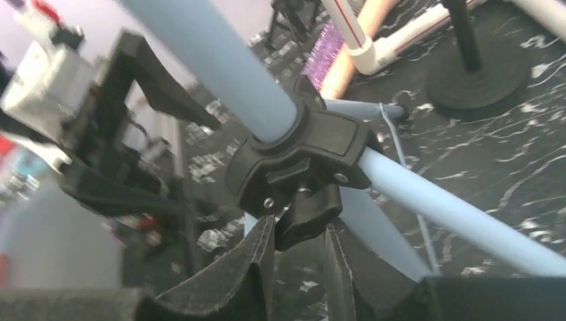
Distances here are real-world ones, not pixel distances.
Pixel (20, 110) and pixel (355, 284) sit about 10.6 in from each other.
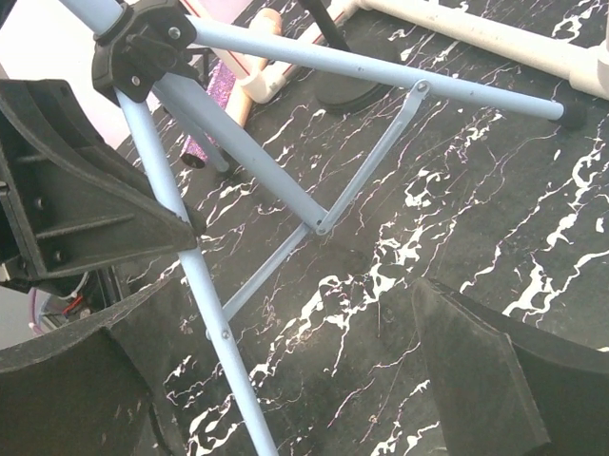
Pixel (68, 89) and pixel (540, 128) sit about 13.8 in from each other.
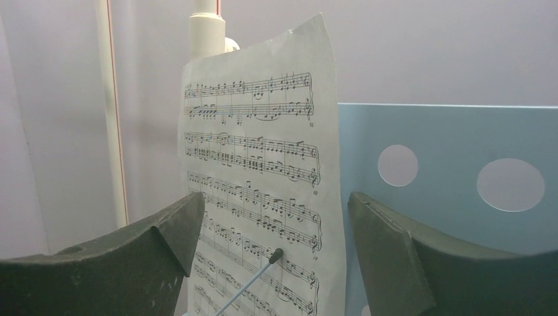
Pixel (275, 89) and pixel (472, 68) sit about 13.4 in from each other.
